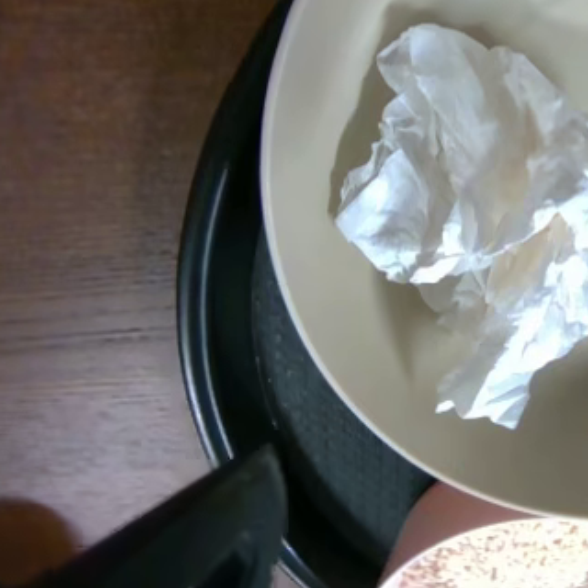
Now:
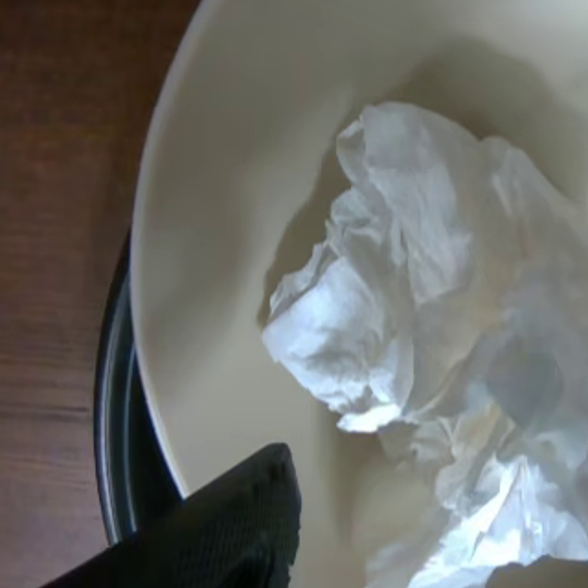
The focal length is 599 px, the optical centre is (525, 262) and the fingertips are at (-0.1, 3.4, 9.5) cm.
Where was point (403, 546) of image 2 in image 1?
[462, 369]
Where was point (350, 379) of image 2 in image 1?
[406, 249]
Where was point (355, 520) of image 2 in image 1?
[414, 366]
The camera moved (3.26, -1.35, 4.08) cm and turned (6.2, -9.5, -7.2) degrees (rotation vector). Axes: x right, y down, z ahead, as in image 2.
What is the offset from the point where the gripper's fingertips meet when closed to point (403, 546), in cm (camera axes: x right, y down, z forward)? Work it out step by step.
Same point in image 1: (462, 369)
Lens distortion: small
With the camera's turn undone = (462, 369) rotated by (-6.2, 9.5, 7.2) degrees = (544, 434)
Disparity in x = 544 − 403 = 141 px
Pixels from centre = 544 − 525 = 19 px
Depth = (focal length × move right − pixels from centre × move ahead) / disparity = (599 × 3.26 − 19 × 4.08) / 141 = (1952.74 − 77.52) / 141 = 1875.22 / 141 = 13.3 cm
Right of the camera = (x − centre x) × depth / focal length = (403 − 525) × 13.3 / 599 = -2.7 cm
Down from the camera = (y − centre y) × depth / focal length = (546 − 262) × 13.3 / 599 = 6.3 cm
Offset = (right, down, depth) − fingertips = (-2.7, 6.3, 13.3) − (-0.1, 3.4, 9.5) = (-2.6, 2.9, 3.8) cm
Would the fingertips close on that exact spot? no
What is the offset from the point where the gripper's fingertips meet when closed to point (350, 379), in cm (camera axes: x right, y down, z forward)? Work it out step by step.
Same point in image 1: (406, 249)
Lens distortion: small
With the camera's turn undone = (406, 249) rotated by (-6.2, 9.5, 7.2) degrees = (505, 305)
Disparity in x = 505 − 350 = 155 px
Pixels from centre = 505 − 525 = -20 px
Depth = (focal length × move right − pixels from centre × move ahead) / disparity = (599 × 3.26 − (-20) × 4.08) / 155 = (1952.74 − (-81.6)) / 155 = 2034.34 / 155 = 13.1 cm
Right of the camera = (x − centre x) × depth / focal length = (350 − 525) × 13.1 / 599 = -3.8 cm
Down from the camera = (y − centre y) × depth / focal length = (379 − 262) × 13.1 / 599 = 2.6 cm
Offset = (right, down, depth) − fingertips = (-3.8, 2.6, 13.1) − (-0.1, 3.4, 9.5) = (-3.7, -0.8, 3.6) cm
Would the fingertips close on that exact spot? no
